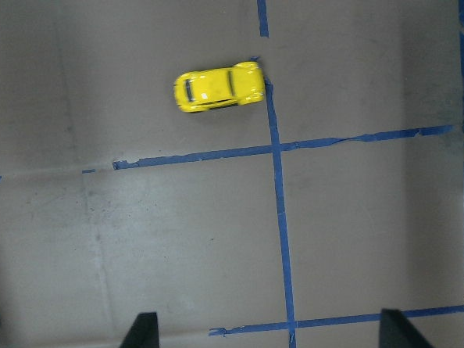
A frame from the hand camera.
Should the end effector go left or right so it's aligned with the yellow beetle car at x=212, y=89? left
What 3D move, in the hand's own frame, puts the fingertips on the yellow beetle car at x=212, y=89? left 4.5 cm / up 14.9 cm / forward 28.3 cm
